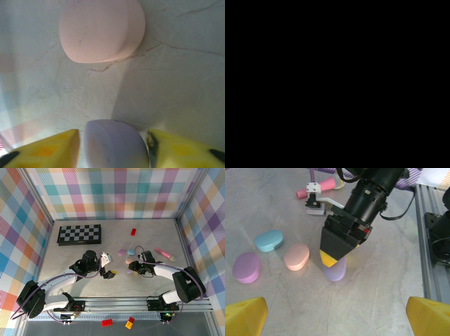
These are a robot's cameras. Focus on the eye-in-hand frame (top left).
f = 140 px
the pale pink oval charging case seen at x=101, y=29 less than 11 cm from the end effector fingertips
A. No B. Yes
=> B
